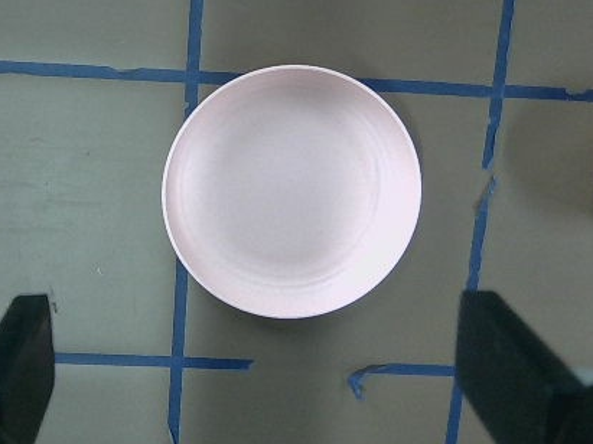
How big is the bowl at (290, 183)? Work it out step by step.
Real size ≈ 19.7 cm
Edge pixels: (162, 191), (420, 191)
Size in the image = 420 − 162 = 258 px
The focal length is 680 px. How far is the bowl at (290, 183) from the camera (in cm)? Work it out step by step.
Depth = focal length × real size ÷ size in the image = 680 × 19.7 ÷ 258 = 51.9 cm
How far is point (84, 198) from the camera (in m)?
0.54
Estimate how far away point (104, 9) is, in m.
0.51
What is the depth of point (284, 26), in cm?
51.8
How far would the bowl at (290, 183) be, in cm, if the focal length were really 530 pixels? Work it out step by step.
Depth = focal length × real size ÷ size in the image = 530 × 19.7 ÷ 258 = 40.5 cm
